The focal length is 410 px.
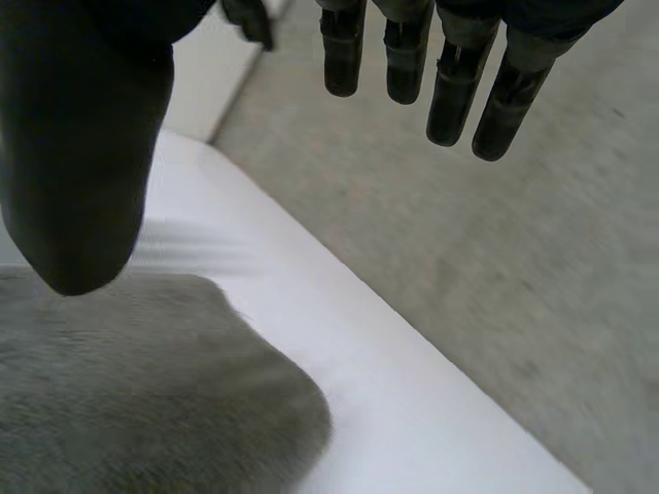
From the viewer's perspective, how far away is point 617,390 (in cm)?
53.4

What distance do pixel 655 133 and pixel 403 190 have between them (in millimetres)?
349

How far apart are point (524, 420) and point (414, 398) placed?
235mm

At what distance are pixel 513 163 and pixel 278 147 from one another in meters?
0.45

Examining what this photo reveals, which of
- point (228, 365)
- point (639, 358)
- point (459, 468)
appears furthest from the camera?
point (639, 358)

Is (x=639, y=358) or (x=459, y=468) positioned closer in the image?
(x=459, y=468)

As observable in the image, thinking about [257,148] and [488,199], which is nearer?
[488,199]

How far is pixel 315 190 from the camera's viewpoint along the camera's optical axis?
79.3 centimetres

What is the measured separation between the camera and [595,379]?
547 millimetres

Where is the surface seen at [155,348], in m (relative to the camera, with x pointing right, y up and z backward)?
(-0.126, -0.078, -0.300)

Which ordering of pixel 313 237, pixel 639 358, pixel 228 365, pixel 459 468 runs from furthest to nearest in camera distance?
pixel 313 237 > pixel 639 358 > pixel 459 468 > pixel 228 365

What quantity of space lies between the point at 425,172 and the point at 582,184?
0.747ft

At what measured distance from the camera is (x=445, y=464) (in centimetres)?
39.7

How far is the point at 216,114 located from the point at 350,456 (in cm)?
77.7

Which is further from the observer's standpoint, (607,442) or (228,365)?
(607,442)

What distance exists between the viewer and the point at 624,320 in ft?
1.75

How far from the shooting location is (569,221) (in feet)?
1.87

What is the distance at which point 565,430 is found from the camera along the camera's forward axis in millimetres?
563

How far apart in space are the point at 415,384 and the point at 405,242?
0.862 feet

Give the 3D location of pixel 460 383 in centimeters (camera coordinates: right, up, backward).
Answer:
(19.7, -20.4, -59.0)

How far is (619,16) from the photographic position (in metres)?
0.55

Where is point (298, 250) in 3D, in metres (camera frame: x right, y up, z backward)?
(-0.045, -0.011, -0.663)

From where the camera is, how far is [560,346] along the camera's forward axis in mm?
570
